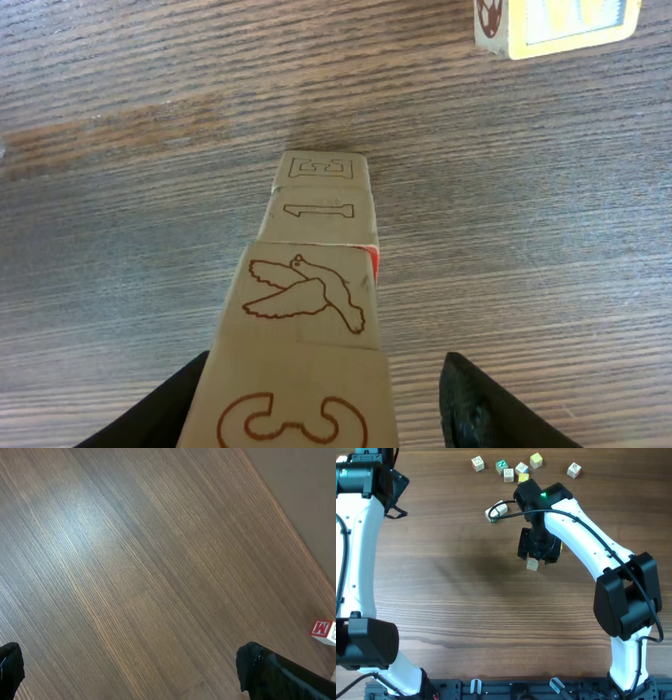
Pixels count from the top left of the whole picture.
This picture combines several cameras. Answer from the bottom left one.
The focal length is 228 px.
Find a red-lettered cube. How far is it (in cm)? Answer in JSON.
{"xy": [329, 631], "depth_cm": 34.7}
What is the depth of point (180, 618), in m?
0.35
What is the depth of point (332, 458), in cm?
42.6
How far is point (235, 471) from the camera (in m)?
0.40
